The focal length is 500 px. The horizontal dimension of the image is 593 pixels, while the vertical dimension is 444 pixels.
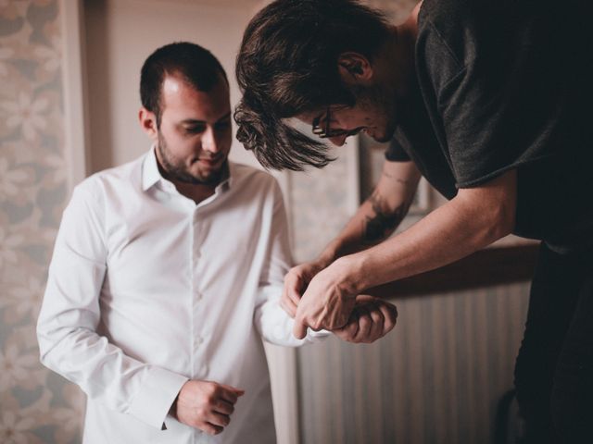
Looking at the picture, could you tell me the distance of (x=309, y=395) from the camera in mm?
2094

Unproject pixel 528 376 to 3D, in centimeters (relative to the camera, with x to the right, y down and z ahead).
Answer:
(58, 39, 125)

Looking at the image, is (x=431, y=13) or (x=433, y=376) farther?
(x=433, y=376)

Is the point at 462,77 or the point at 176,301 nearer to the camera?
the point at 462,77

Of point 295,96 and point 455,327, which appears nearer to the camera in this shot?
point 295,96

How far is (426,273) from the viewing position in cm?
223

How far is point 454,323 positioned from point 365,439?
2.18ft

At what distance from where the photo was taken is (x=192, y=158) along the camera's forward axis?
52.9 inches

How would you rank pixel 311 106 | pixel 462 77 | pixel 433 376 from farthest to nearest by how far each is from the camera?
pixel 433 376, pixel 311 106, pixel 462 77

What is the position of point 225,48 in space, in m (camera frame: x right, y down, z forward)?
(-0.30, -0.72, 2.08)

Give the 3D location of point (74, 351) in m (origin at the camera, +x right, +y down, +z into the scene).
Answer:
(-0.53, 0.31, 1.19)

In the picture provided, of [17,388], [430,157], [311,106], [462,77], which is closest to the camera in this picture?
[462,77]

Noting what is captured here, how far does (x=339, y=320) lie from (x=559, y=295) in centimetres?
58

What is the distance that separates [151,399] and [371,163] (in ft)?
4.58

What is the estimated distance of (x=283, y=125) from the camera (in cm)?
99

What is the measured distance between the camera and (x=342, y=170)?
2.16 metres

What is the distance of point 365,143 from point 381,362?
96 centimetres

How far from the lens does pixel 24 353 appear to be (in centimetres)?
173

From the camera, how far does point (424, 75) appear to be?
0.90 m

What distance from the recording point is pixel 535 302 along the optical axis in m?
1.25

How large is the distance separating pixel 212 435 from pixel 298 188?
1092 millimetres

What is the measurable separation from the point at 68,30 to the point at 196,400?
1301 millimetres

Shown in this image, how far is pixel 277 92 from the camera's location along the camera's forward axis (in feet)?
3.06
